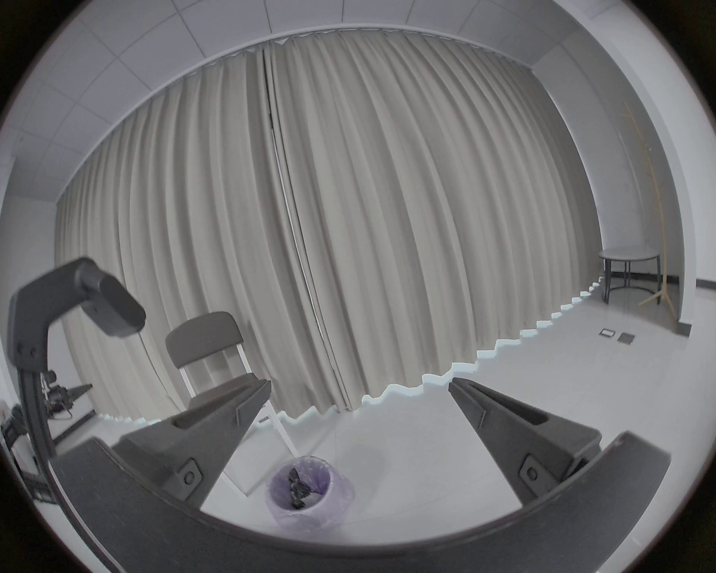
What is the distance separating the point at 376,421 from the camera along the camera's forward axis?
0.926m

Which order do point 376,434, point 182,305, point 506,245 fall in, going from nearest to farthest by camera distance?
point 376,434 < point 182,305 < point 506,245

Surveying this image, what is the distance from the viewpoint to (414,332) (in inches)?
41.73

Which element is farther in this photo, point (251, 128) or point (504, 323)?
point (504, 323)

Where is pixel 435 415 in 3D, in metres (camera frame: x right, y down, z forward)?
(0.409, 0.668, 0.845)

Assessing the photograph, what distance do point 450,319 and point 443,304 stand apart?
0.122 metres

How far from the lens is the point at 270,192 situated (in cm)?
94.6

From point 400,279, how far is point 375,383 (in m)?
0.642

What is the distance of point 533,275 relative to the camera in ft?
3.651

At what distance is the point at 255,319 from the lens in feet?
3.173

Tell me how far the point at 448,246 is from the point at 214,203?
1.406 metres

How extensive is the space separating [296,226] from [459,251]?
0.922 meters

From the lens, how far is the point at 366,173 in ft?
3.069

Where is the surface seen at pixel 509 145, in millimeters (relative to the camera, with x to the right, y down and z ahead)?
(1171, -1086, 1017)

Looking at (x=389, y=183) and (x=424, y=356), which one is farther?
(x=424, y=356)

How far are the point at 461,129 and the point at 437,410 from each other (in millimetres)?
1770

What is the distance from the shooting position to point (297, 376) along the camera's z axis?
1.099 metres

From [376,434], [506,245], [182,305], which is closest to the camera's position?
[376,434]

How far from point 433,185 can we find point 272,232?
37.09 inches

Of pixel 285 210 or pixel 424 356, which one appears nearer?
pixel 285 210

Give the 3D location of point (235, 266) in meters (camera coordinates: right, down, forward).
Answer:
(-0.650, -0.109, 0.927)

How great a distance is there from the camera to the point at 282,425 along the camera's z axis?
40.02 inches

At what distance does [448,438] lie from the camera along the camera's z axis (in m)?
0.678
